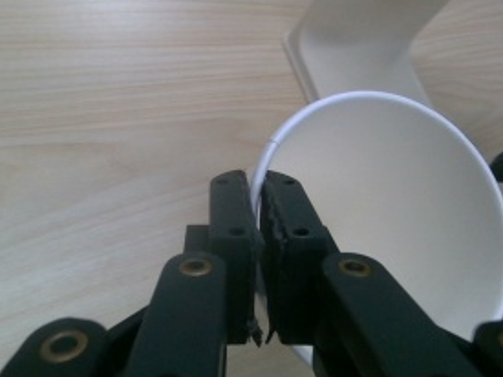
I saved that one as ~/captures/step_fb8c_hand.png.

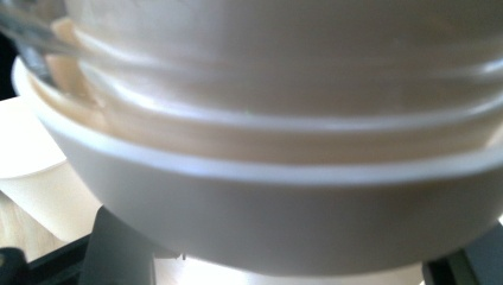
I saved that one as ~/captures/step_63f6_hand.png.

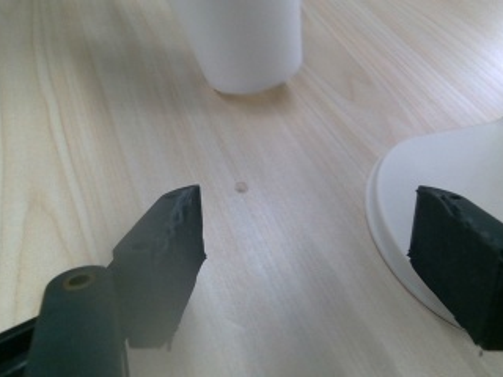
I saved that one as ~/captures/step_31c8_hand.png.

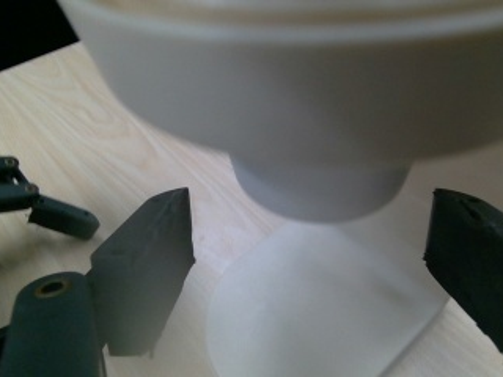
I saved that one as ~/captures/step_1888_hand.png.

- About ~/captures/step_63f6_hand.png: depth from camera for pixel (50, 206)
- 18.4 centimetres
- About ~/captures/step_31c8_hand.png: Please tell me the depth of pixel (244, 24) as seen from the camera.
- 16.6 centimetres
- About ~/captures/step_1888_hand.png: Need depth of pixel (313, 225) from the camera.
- 22.4 centimetres
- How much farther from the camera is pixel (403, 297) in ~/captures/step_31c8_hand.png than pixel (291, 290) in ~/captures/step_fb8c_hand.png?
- 5.0 centimetres
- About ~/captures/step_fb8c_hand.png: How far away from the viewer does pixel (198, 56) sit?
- 24.2 centimetres
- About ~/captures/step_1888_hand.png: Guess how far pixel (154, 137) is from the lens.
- 32.5 centimetres
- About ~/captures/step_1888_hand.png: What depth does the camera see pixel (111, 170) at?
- 30.1 centimetres
